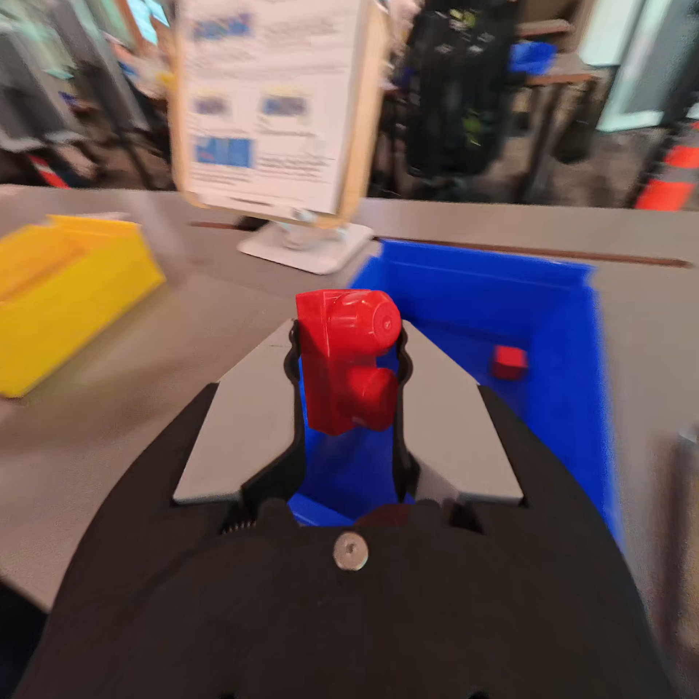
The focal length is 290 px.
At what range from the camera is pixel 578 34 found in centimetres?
420.1

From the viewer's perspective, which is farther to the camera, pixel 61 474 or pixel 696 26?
pixel 696 26

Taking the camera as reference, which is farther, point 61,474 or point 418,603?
point 61,474

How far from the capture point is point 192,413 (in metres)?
0.082

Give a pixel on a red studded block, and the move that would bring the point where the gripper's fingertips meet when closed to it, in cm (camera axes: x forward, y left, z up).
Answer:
[340, 363], offset (-3.0, 0.3, -2.0)

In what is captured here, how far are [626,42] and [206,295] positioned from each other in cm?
80.5

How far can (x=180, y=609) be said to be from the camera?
0.141 ft

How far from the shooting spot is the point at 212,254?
1.913 feet

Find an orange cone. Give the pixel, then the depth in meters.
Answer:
(673, 177), 1.244 meters

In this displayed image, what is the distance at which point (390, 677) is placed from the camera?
0.123ft

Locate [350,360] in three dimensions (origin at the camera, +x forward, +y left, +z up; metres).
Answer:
(0.123, 0.000, -0.005)

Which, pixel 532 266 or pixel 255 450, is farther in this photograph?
pixel 532 266

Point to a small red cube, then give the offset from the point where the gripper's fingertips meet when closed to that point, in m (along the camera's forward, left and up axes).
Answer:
(508, 362), offset (0.152, -0.166, -0.027)

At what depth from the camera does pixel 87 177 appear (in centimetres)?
343.6

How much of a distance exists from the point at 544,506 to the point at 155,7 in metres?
7.875

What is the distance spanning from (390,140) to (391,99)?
40.3cm

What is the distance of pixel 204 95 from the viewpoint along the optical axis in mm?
420

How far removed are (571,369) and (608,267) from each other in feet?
0.992

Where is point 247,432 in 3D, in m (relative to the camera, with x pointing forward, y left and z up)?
(0.076, 0.026, -0.022)

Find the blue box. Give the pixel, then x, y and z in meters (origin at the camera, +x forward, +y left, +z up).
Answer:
[567, 378], at (0.239, -0.178, -0.024)

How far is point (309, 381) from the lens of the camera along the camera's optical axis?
132 mm
